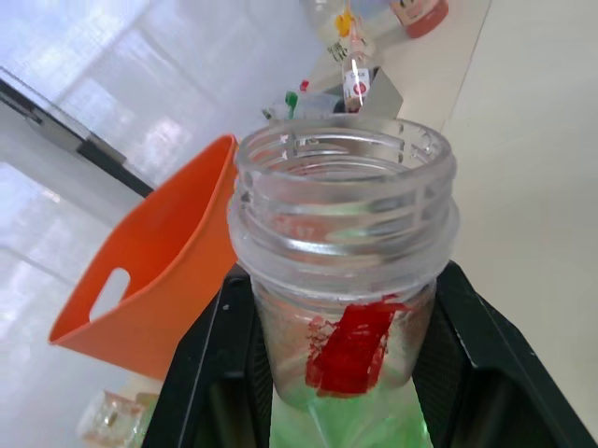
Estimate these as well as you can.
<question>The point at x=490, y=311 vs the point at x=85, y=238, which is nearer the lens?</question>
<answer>the point at x=490, y=311</answer>
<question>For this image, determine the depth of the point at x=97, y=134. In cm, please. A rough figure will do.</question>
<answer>about 66cm</answer>
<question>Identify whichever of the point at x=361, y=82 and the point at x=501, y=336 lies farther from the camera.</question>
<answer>the point at x=361, y=82</answer>
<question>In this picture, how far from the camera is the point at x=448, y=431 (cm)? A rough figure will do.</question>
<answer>about 6cm</answer>
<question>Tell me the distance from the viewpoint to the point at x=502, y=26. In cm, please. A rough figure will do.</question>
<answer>about 41cm</answer>
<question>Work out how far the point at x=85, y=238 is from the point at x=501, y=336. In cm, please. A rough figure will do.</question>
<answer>about 70cm</answer>
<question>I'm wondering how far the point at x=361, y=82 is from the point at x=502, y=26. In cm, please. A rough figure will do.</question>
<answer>about 17cm</answer>
